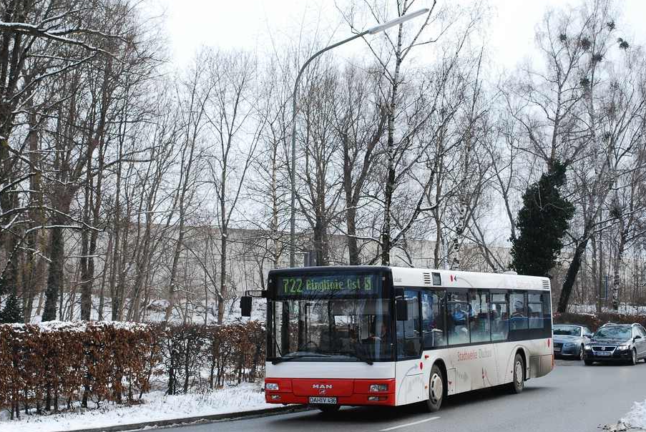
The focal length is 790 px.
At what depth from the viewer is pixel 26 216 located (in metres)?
22.9

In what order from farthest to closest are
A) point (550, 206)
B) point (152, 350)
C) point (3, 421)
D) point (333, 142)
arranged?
point (550, 206) → point (333, 142) → point (152, 350) → point (3, 421)

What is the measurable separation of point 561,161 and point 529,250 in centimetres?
576

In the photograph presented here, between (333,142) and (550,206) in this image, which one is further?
(550,206)

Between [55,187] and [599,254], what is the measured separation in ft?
201

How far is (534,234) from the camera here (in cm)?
4400

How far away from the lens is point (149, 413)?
46.1 feet

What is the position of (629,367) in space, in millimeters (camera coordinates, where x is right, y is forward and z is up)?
(11530, 29815, -5684)

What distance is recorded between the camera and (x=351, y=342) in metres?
13.7

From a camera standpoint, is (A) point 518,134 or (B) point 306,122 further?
(A) point 518,134

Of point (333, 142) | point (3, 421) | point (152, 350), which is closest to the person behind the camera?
point (3, 421)

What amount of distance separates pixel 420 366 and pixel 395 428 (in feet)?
5.54

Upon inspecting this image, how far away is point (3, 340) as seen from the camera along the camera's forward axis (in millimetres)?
12878

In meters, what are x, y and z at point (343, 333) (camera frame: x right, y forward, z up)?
(0.35, 13.81, -2.05)

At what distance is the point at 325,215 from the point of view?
33219 millimetres

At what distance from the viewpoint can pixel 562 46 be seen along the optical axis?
45.9 metres

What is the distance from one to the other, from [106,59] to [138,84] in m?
8.09

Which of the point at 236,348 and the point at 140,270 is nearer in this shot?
the point at 236,348

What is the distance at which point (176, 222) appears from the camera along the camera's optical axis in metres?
37.0

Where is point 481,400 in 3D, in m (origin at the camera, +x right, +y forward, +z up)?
(3.60, 17.99, -4.19)

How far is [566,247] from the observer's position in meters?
52.2

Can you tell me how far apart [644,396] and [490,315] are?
4.09m

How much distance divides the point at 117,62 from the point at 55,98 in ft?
17.8
